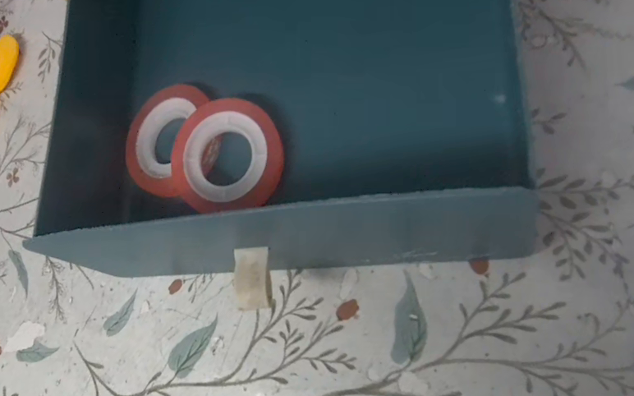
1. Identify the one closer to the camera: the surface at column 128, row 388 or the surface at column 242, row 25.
the surface at column 128, row 388
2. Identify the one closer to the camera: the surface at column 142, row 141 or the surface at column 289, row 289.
the surface at column 289, row 289
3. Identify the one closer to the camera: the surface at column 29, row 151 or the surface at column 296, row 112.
the surface at column 296, row 112
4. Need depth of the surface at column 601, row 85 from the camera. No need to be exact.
roughly 23 cm
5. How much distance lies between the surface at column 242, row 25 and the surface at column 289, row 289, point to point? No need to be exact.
roughly 13 cm
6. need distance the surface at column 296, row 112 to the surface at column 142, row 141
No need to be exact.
roughly 8 cm
